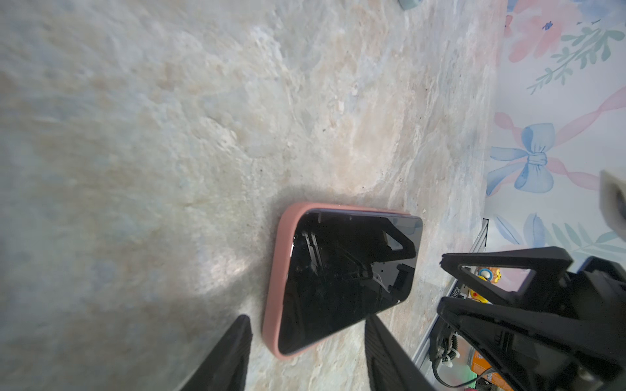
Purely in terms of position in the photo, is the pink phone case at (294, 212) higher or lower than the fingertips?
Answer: Higher.
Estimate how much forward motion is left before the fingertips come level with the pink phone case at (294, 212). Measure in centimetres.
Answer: Around 3 centimetres.
